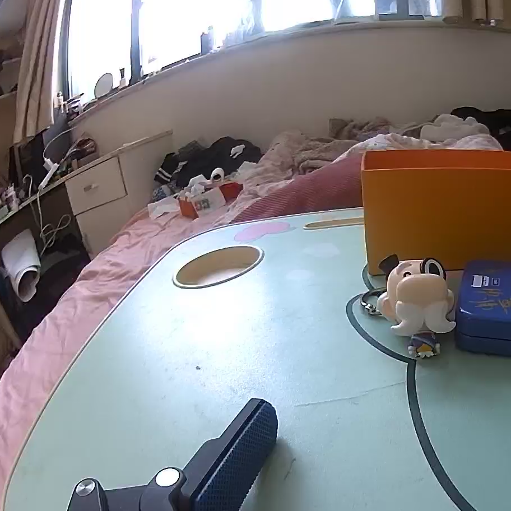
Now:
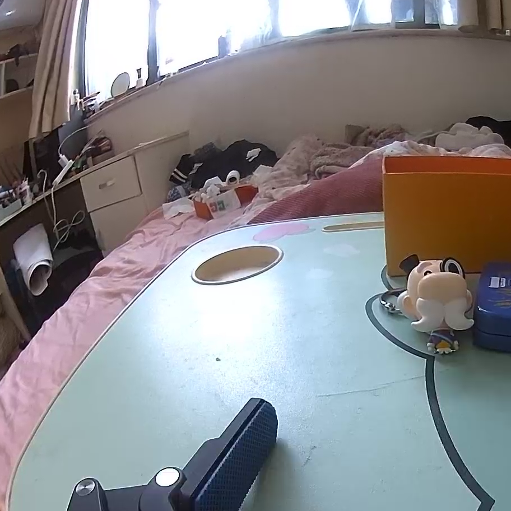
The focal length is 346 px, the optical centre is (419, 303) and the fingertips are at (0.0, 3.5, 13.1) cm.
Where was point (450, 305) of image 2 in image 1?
[430, 307]
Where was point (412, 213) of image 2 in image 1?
[392, 211]
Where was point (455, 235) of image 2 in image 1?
[437, 232]
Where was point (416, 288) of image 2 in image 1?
[395, 291]
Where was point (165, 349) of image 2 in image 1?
[146, 358]
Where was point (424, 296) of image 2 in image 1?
[403, 299]
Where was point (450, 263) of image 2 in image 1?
[431, 263]
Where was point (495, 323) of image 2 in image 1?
[477, 325]
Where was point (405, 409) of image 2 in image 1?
[386, 417]
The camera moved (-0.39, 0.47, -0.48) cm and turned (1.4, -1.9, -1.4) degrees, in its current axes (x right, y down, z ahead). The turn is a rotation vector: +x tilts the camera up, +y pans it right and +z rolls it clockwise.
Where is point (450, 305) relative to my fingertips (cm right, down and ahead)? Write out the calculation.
In image 1: (430, 307)
Lens distortion: small
Without the rotation = (430, 307) rotated by (-1.4, 1.9, 1.4) degrees = (441, 316)
Shift in y = 316 − 305 = 11 px
Pixels from centre = 316 − 303 = 13 px
Depth = (focal length × move down − pixels from centre × move ahead) / shift = (346 × 0.47 − 13 × (-0.48)) / 11 = (162.62 − (-6.24)) / 11 = 168.86 / 11 = 15.4 cm
Right of the camera = (x − centre x) × depth / focal length = (450 − 419) × 15.4 / 346 = 1.4 cm
Down from the camera = (y − centre y) × depth / focal length = (305 − 303) × 15.4 / 346 = 0.1 cm
Offset = (right, down, depth) − fingertips = (1.4, 0.1, 15.4) − (0.0, 3.5, 13.1) = (1.4, -3.4, 2.3) cm
Would the fingertips close on that exact spot? no
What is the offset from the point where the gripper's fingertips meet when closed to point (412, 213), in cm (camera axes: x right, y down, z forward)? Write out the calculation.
In image 1: (392, 211)
Lens distortion: small
Without the rotation = (392, 211) rotated by (-1.4, 1.9, 1.4) degrees = (406, 220)
Shift in y = 220 − 213 = 7 px, too small to triangulate
Estimated depth ≈ 20.2 cm
Right of the camera ≈ -0.5 cm
Down from the camera ≈ -5.4 cm
Offset = (right, down, depth) − fingertips = (-0.5, -5.4, 20.2) − (0.0, 3.5, 13.1) = (-0.5, -8.9, 7.1) cm
Would the fingertips close on that exact spot? no
